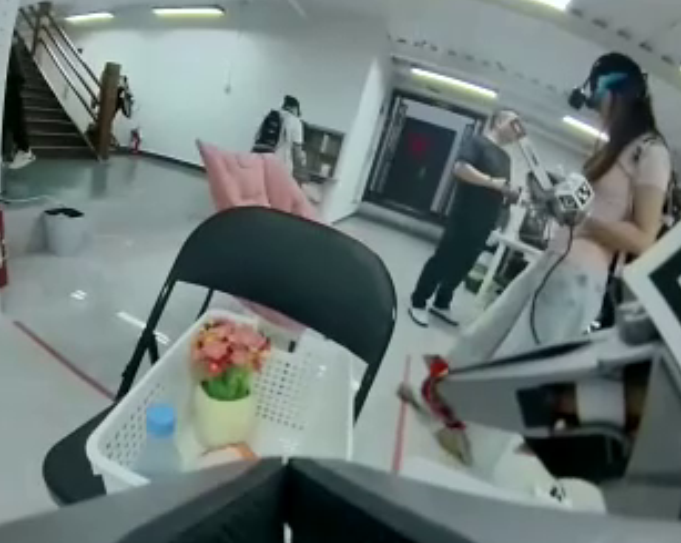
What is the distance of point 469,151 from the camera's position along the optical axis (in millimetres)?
2263

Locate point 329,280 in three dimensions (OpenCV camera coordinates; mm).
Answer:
(-19, 16, 597)

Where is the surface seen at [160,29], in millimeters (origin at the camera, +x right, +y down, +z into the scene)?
(-2570, -3771, 4024)

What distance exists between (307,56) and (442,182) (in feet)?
11.440

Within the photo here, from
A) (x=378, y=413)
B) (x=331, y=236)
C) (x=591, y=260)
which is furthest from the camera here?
(x=378, y=413)

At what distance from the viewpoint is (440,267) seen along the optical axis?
8.170 feet

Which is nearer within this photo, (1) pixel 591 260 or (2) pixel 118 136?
(1) pixel 591 260

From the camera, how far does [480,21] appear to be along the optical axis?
10.371 ft

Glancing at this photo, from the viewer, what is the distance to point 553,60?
3373 millimetres

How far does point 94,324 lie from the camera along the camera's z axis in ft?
4.043

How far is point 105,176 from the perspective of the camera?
3195 mm

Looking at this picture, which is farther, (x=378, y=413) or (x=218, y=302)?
(x=218, y=302)

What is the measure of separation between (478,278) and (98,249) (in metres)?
3.729

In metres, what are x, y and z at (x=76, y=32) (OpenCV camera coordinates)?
(-4.301, -4.274, 3.965)

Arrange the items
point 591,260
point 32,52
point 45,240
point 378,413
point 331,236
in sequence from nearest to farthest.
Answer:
point 331,236 < point 591,260 < point 378,413 < point 45,240 < point 32,52

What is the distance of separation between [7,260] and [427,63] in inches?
206.68

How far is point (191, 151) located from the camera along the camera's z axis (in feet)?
14.603

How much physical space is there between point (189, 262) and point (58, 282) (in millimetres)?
1440

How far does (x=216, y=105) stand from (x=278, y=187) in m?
3.543

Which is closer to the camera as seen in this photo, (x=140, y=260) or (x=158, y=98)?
(x=140, y=260)

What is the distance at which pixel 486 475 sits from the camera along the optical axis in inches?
47.72

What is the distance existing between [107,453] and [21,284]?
1.711 meters

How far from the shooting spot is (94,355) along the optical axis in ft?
3.520
